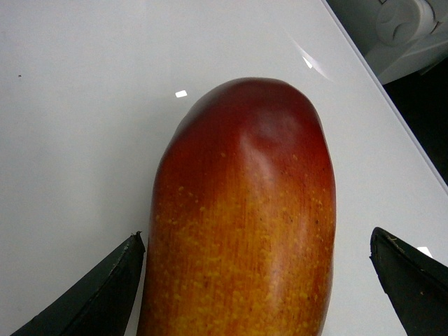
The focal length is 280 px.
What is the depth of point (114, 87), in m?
0.135
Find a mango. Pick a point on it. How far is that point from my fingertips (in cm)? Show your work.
Where the fingertips would meet: at (255, 237), depth ≈ 10.0 cm
Mango: at (244, 223), depth ≈ 6.8 cm
Forward = object depth − fingertip depth = 6.8 − 10.0 = -3.2 cm
Right of the fingertips ≈ -0.5 cm
Down from the fingertips ≈ -1.1 cm
Straight-line distance = √(forward² + right² + down²) = √((-3.2)² + (-0.5)² + (-1.1)²) = 3.4 cm
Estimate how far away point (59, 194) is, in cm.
11.4
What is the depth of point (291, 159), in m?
0.076
